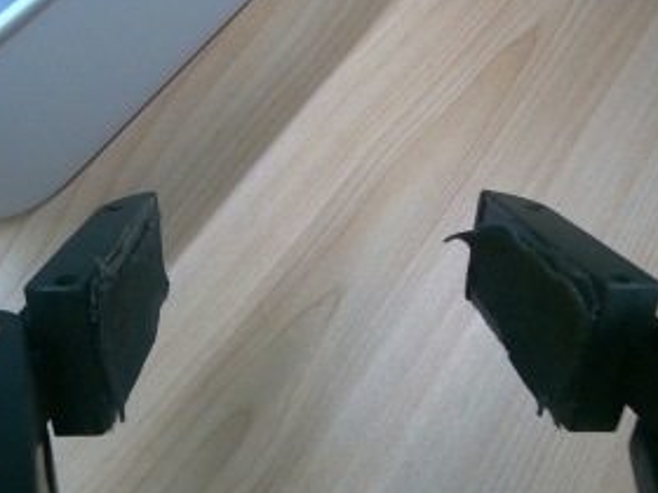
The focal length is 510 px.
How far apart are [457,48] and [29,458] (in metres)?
0.210

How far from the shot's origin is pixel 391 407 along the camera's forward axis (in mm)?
166

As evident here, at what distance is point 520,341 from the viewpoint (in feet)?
0.296

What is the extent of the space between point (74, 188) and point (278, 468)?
112 mm

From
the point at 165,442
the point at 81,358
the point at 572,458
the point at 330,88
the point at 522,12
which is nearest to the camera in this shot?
the point at 81,358

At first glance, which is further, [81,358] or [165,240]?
[165,240]

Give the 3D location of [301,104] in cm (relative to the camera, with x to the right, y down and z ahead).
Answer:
(-1.0, -5.4, 19.1)

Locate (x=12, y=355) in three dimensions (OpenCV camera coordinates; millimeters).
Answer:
(-39, 13, 59)

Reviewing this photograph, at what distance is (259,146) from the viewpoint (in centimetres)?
18.3

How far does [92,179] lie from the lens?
0.167 m

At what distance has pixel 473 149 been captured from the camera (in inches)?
7.84

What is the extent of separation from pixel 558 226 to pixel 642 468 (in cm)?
3.7

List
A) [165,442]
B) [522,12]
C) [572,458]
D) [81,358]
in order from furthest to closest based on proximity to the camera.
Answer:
[522,12]
[572,458]
[165,442]
[81,358]

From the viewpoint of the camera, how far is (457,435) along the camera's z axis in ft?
0.549

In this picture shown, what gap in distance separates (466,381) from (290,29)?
0.146 meters

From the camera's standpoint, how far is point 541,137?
20.6 centimetres

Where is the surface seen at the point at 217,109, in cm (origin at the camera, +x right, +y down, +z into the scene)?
(-4.1, -5.1, 18.4)

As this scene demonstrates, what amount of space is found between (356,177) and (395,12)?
0.255 feet

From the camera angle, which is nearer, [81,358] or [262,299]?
[81,358]

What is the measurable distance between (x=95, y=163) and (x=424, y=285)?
121 millimetres

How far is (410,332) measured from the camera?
0.571 ft

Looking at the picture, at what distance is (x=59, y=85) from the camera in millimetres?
123

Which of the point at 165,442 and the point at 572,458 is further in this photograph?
the point at 572,458
